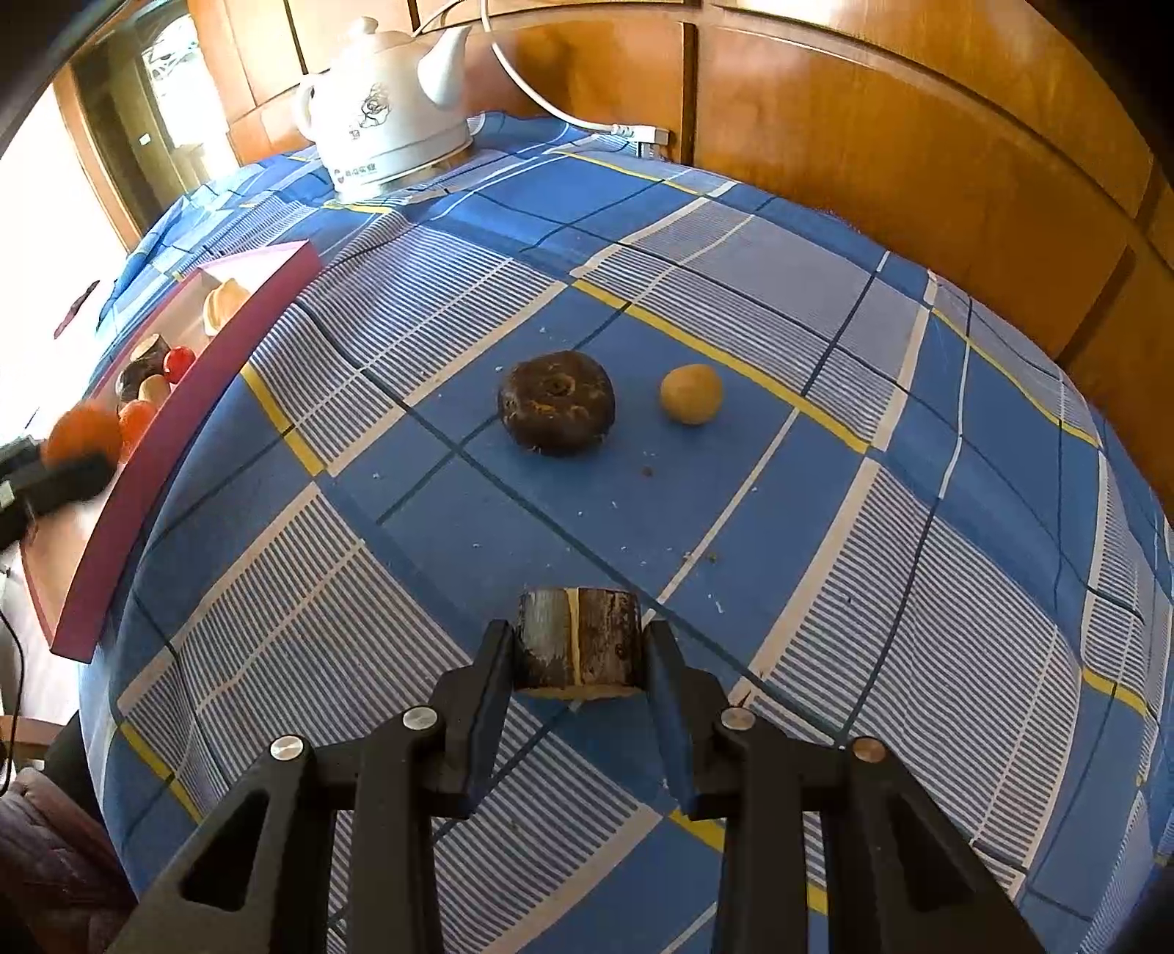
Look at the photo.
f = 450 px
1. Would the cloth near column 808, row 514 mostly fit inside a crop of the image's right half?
yes
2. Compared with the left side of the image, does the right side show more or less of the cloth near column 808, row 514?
more
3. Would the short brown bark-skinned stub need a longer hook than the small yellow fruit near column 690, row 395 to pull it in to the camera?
no
